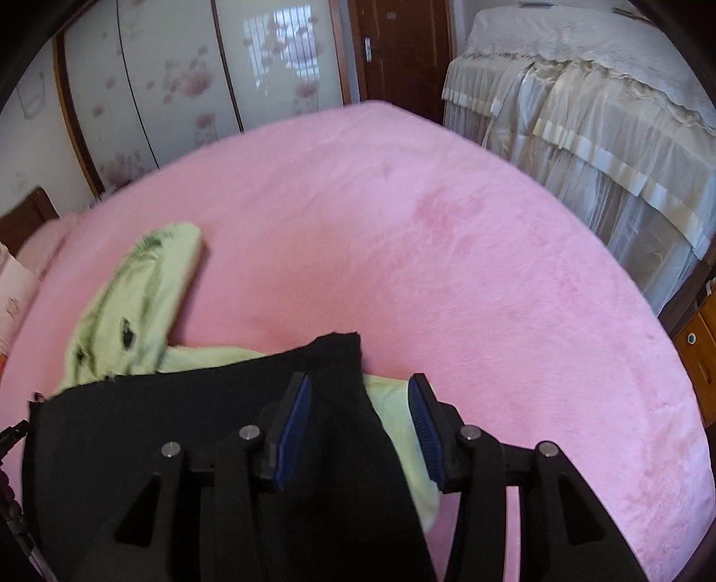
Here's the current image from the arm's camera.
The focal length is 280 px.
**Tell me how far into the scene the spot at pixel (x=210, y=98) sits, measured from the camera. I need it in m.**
1.185 m or so.

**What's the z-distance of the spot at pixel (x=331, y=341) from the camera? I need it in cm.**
The camera is 20.5 cm from the spot at pixel (x=331, y=341).

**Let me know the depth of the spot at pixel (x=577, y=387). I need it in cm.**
That's 15.4 cm.

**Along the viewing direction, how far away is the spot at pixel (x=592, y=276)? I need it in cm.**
Roughly 21.8 cm from the viewpoint.

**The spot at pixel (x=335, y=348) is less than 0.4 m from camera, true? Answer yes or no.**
Yes

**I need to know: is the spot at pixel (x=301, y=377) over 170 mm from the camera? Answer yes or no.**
No

